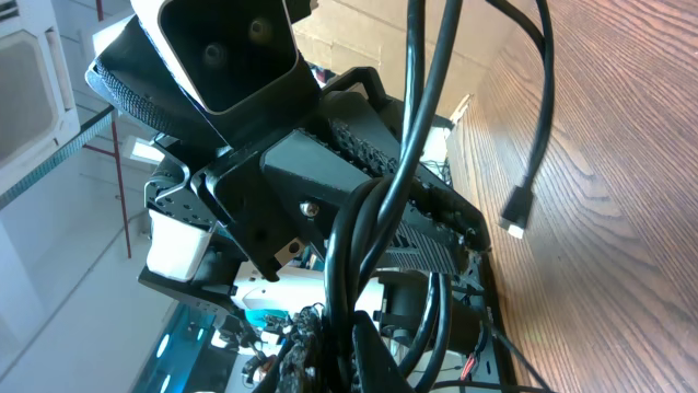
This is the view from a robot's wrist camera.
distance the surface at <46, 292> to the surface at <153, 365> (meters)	1.44
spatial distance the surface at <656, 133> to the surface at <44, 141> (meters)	4.26
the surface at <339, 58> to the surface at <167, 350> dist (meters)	4.73
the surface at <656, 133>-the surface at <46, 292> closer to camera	surface at <656, 133>
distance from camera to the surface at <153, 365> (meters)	4.28
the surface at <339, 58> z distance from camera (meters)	0.85
